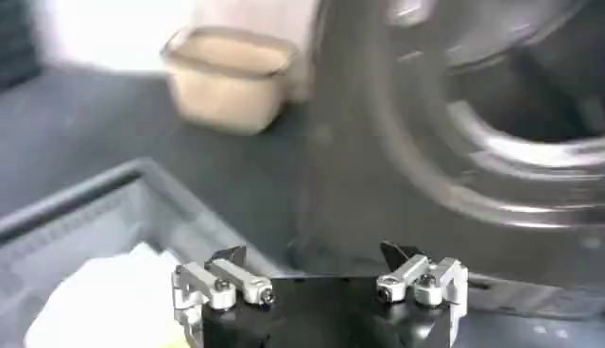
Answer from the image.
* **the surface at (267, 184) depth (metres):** 0.911
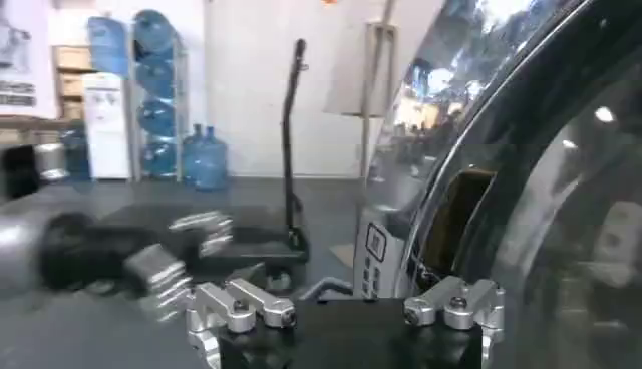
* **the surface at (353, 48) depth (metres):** 1.458
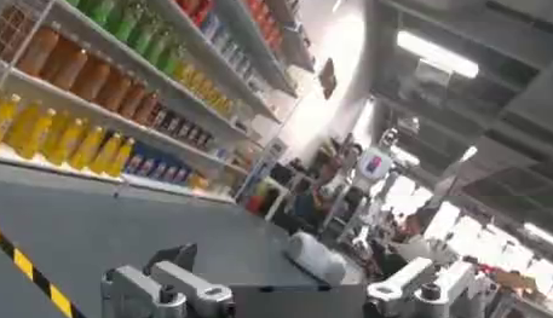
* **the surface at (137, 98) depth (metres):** 2.134
